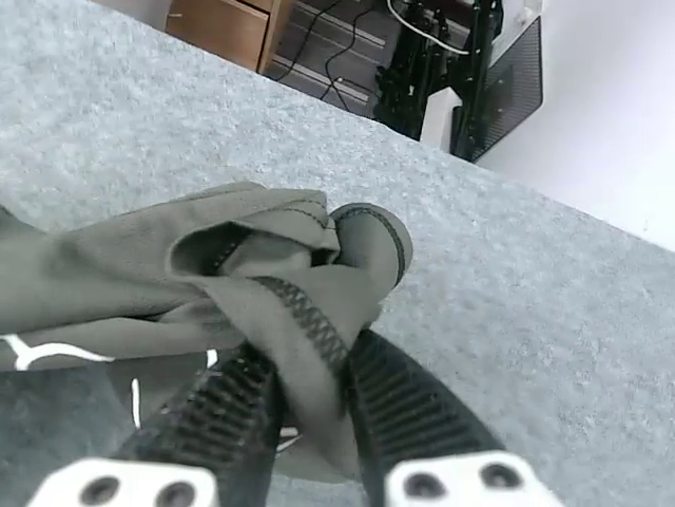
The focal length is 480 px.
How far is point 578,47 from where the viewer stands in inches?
29.76

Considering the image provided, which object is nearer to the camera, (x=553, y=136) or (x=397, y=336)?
(x=397, y=336)

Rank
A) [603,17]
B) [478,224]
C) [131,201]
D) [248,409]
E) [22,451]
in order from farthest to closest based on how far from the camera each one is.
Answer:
[603,17]
[478,224]
[131,201]
[22,451]
[248,409]

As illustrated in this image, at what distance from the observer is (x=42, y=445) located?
26.3 centimetres

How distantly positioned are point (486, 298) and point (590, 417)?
0.397 feet

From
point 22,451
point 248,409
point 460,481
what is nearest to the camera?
point 460,481

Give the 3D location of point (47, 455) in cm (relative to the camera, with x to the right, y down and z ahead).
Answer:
(-15.5, 11.4, 26.2)

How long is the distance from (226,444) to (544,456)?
33.9 centimetres

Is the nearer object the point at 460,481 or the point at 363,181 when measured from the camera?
the point at 460,481

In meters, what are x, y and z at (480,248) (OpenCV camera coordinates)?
(0.120, 0.002, 0.386)

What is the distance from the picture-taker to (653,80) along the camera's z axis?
0.601 meters

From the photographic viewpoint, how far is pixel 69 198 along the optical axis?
312 millimetres

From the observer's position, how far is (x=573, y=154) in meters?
0.697

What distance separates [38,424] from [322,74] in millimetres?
1024

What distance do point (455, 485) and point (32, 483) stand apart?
271mm

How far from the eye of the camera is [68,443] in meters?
0.267

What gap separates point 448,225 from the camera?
38.3 cm

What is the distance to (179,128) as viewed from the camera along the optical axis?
35.0cm

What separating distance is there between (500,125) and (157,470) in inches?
36.32

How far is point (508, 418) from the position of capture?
35.2 cm

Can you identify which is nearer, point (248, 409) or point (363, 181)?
point (248, 409)

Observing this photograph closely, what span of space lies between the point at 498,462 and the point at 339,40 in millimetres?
1235

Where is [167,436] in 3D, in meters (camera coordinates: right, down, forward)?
(-0.029, 0.034, 0.085)
